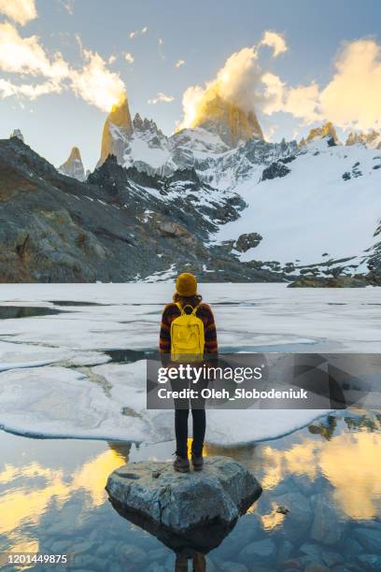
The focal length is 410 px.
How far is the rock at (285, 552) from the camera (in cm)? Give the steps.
Edges: (290, 542), (279, 562)
Real span ≈ 21.6 cm
Span in the image = √((290 - 279)² + (562 - 542)²) = 23 px
Depth = focal length · real span / span in the image = 410 · 21.6 / 23 = 385.0 cm
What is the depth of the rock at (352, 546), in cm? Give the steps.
Edges: (343, 548), (364, 548)
Real span ≈ 19.4 cm
Span in the image = 364 - 343 = 21 px
Depth = focal length · real span / span in the image = 410 · 19.4 / 21 = 378.8 cm
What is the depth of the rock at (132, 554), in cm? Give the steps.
Edges: (119, 555), (146, 555)
Real span ≈ 24.9 cm
Span in the image = 146 - 119 = 27 px
Depth = focal length · real span / span in the image = 410 · 24.9 / 27 = 378.1 cm
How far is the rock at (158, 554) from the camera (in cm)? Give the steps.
Edges: (150, 555), (169, 555)
Real span ≈ 17.1 cm
Span in the image = 169 - 150 = 19 px
Depth = focal length · real span / span in the image = 410 · 17.1 / 19 = 369.0 cm
